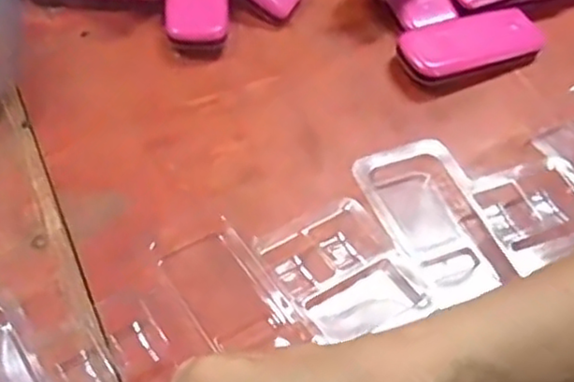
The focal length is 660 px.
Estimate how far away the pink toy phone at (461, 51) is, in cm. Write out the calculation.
Edges: (401, 61), (538, 27)
True span parallel to the image plane ≈ 10.1 cm
Apparent span = √((538 − 401)² + (61 − 27)²) = 141 px
Distance from the camera = focal length × true span / apparent span = 660 × 10.1 / 141 = 47.3 cm
